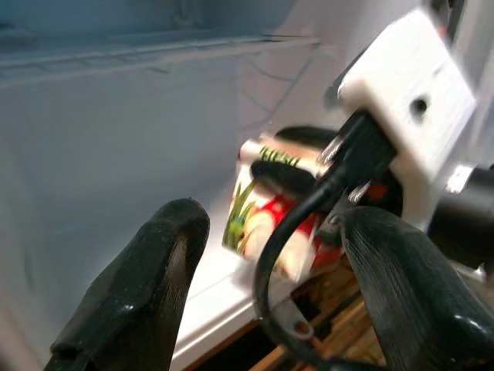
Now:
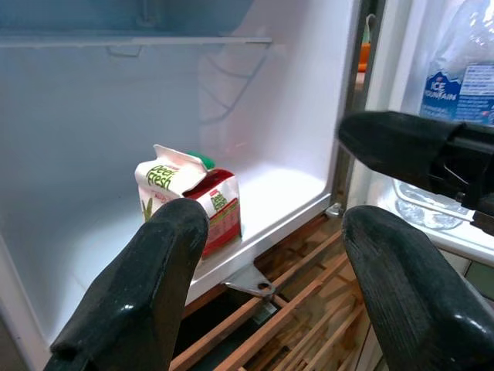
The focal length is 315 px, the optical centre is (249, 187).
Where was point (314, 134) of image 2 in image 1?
hidden
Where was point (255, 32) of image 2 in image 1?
[301, 31]
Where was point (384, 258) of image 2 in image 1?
on the gripper
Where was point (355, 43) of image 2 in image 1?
hidden
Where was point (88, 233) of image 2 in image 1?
hidden
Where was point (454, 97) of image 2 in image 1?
out of view
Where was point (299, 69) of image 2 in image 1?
hidden
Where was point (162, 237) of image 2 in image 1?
on the gripper
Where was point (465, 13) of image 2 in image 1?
out of view
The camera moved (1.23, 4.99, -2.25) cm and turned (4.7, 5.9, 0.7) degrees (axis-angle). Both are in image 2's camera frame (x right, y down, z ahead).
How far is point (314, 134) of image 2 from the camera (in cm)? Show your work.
Same point in image 1: hidden, so can't triangulate
Depth ≈ 41.5 cm
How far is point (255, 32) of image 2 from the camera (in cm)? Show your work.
Same point in image 1: (301, 31)
Lens distortion: small
With the camera's turn undone = (301, 31) rotated by (-4.7, -5.9, -0.7) degrees = (265, 63)
Shift in y = 63 - 32 = 31 px
Pixels from centre = 63 - 187 = -124 px
Depth = (focal length · move down - pixels from centre · move ahead) / shift = (315 · 4.99 - (-124) · (-2.25)) / 31 = (1571.85 - 279) / 31 = 1292.85 / 31 = 41.7 cm
